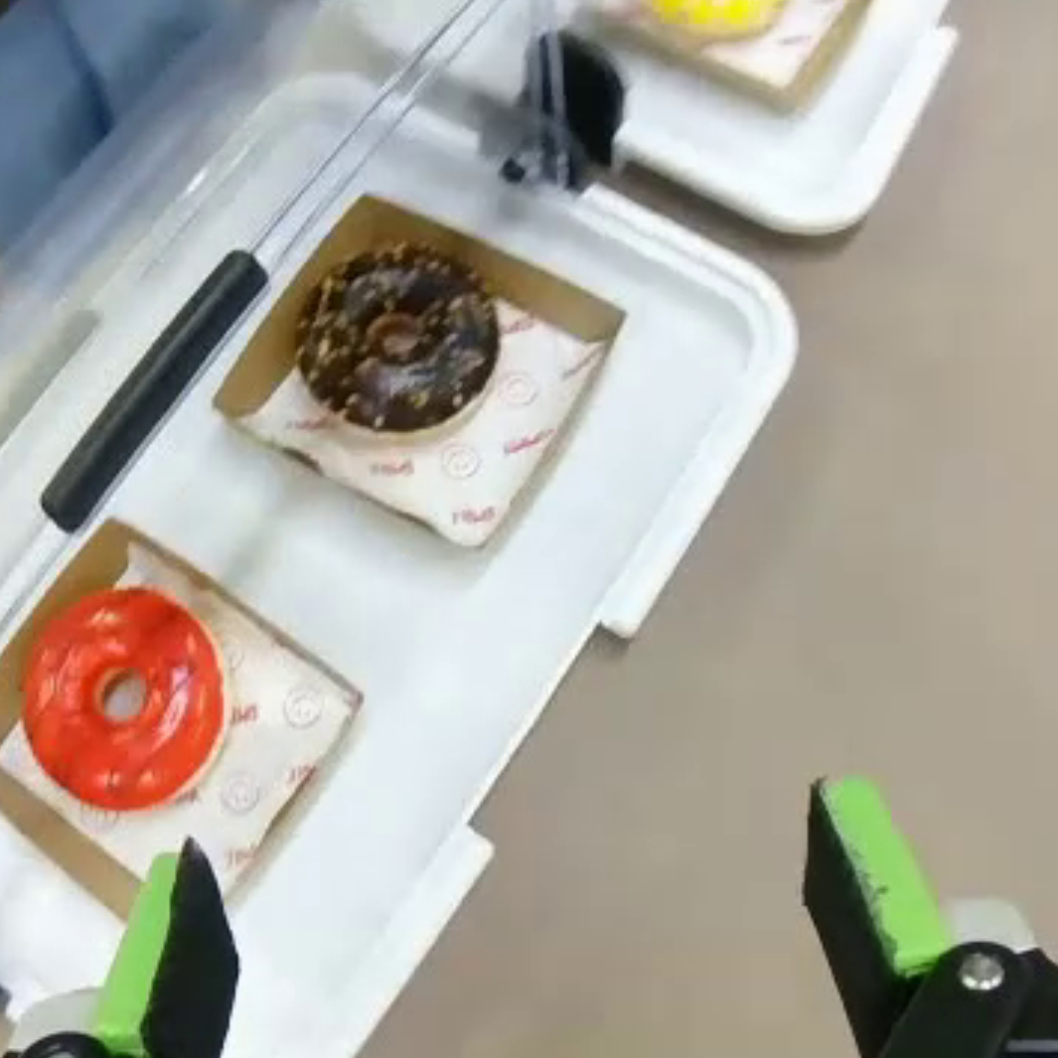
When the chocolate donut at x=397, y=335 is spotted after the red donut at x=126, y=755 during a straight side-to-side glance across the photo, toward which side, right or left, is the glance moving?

right

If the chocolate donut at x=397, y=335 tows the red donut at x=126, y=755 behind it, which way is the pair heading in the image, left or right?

right

